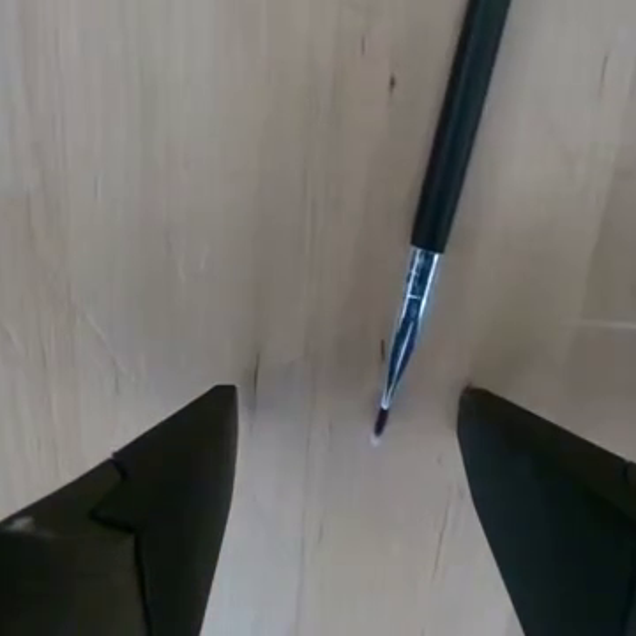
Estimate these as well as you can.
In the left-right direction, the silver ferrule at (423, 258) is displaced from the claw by 1.1 centimetres right.
